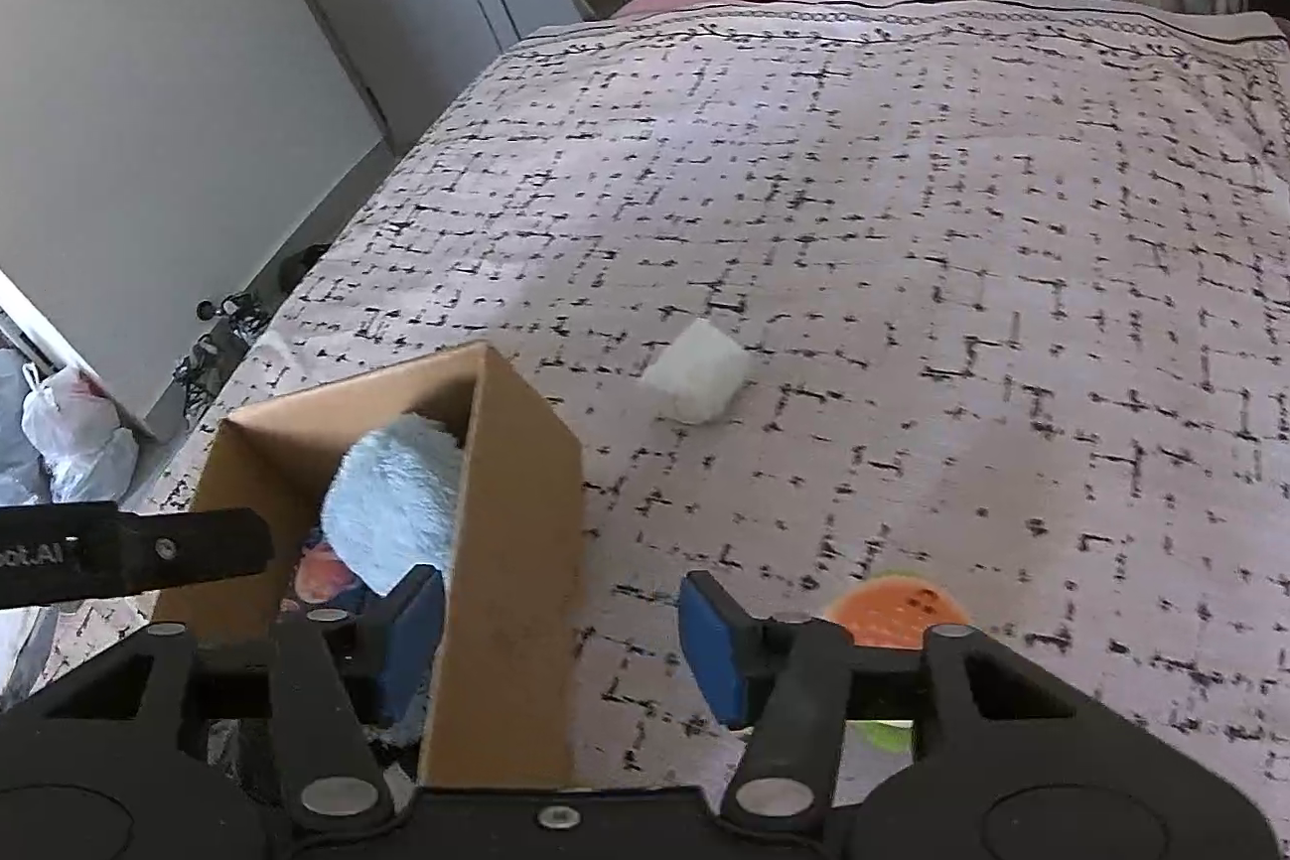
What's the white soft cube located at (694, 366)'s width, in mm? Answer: 43
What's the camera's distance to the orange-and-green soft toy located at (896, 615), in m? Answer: 0.208
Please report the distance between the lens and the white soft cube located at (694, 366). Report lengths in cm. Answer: 32.1
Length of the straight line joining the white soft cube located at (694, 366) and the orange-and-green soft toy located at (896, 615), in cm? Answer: 14.7
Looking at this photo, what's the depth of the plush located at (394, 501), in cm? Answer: 26.3
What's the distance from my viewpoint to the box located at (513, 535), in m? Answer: 0.251
